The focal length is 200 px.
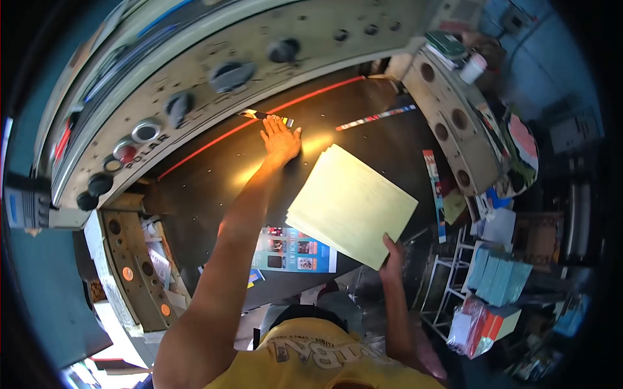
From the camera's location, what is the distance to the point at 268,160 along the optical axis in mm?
476

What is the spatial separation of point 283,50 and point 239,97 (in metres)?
0.082

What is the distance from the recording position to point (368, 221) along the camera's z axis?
481mm

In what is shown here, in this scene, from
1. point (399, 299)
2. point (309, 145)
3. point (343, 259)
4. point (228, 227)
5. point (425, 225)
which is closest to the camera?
point (228, 227)

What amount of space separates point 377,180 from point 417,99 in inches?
10.74

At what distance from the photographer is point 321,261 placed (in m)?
0.543

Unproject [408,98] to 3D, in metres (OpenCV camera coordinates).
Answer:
(0.363, -0.313, 0.575)

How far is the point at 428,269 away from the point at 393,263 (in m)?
1.281

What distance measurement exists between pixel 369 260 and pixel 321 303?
1.414 feet

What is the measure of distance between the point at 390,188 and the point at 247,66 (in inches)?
17.60

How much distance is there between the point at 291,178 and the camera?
63.8 centimetres

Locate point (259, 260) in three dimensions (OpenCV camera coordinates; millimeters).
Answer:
(-134, 214, 553)

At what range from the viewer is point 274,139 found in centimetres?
53.6

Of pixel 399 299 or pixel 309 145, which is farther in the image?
pixel 309 145

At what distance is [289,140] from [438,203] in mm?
495

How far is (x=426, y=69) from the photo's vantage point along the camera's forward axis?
0.353 m

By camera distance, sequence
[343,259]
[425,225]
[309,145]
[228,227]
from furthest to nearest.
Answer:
[425,225]
[309,145]
[343,259]
[228,227]

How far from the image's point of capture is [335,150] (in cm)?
51.9

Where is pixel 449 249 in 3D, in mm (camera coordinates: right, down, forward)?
(1203, 506, 1276)

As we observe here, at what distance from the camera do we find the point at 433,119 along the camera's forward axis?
435 mm

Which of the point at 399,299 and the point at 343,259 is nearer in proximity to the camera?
the point at 399,299

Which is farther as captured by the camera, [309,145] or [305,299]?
[305,299]

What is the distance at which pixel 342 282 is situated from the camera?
1.355 meters
